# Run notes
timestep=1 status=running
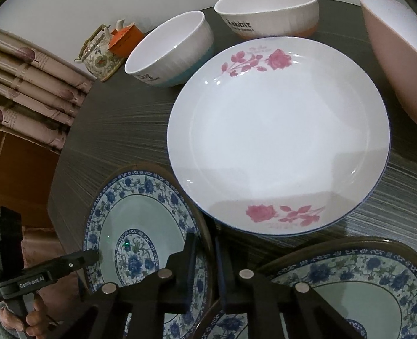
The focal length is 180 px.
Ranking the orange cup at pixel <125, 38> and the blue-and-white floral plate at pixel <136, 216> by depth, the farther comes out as the orange cup.
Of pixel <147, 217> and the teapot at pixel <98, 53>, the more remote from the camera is the teapot at pixel <98, 53>.
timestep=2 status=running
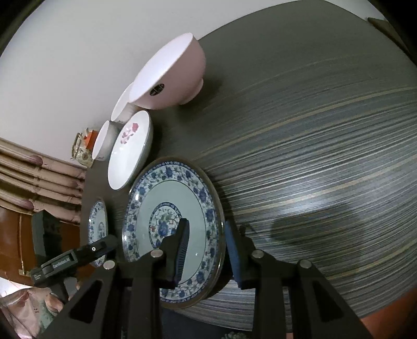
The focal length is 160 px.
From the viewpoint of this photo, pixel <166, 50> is 224 mm away.
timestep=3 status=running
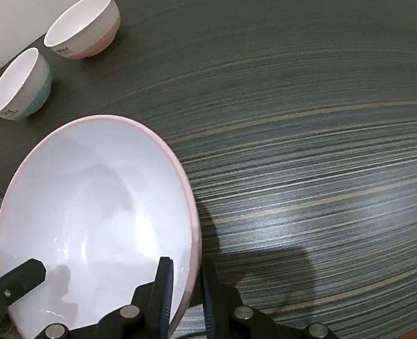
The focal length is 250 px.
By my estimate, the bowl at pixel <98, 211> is 178 mm from the camera.
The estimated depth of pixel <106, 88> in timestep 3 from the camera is 278 mm.
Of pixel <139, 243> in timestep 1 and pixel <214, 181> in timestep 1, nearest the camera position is pixel <214, 181> in timestep 1.
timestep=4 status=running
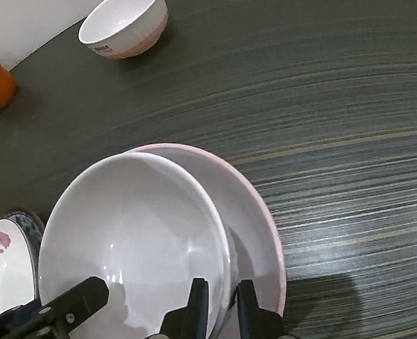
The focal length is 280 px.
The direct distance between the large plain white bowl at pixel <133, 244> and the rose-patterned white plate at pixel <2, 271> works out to 257 mm.
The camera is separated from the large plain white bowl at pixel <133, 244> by 175 mm.
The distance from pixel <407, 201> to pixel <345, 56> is 154 mm.
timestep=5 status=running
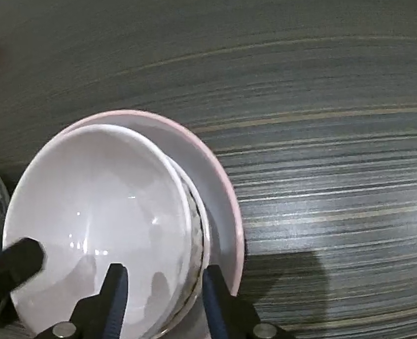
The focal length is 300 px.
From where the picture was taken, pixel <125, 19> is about 312 mm away.
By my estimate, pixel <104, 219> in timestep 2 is 329 mm from the camera.
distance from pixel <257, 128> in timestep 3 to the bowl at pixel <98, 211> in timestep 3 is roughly 152 mm
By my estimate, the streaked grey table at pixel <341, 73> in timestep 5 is 236 mm from the camera.
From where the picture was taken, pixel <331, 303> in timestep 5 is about 189 mm away.
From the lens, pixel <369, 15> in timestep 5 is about 246 mm away.
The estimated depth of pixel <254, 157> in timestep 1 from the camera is 127 mm.
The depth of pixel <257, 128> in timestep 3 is 215 mm.
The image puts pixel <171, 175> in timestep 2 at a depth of 202 mm.
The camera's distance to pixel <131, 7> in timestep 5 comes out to 318 mm.
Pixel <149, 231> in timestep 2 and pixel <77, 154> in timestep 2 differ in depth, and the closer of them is pixel <149, 231> in timestep 2.
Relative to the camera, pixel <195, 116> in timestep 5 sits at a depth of 254 mm.
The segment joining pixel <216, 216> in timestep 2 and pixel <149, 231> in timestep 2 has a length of 126 mm.
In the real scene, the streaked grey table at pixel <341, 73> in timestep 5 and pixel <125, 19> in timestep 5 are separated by 238 mm, point to point.
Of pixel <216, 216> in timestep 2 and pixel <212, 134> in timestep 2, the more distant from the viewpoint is pixel <212, 134> in timestep 2.
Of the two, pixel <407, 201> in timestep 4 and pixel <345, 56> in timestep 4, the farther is pixel <345, 56> in timestep 4.
